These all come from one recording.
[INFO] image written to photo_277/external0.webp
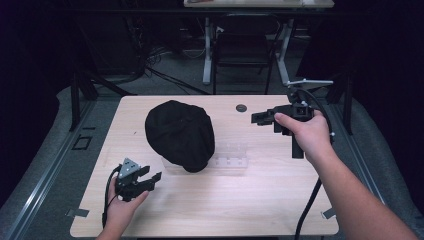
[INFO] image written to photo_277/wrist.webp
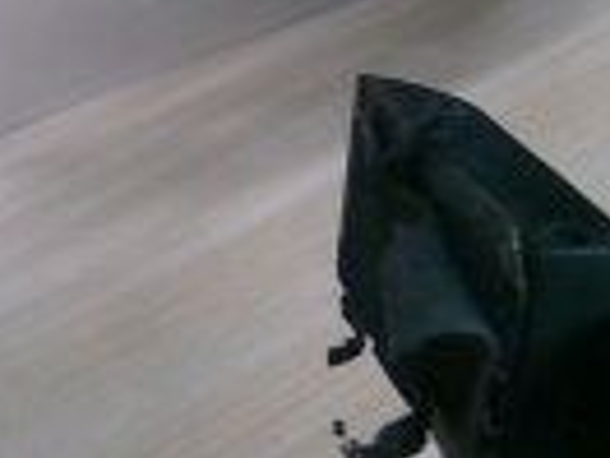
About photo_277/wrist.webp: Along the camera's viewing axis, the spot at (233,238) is 19.1 cm out.
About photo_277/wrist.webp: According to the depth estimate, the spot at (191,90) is 20.6 cm from the camera.
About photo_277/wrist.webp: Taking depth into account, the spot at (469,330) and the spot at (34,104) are 12.2 cm apart.
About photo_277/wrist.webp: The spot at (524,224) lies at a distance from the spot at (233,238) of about 11.2 cm.
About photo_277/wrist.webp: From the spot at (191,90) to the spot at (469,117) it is 11.3 cm.
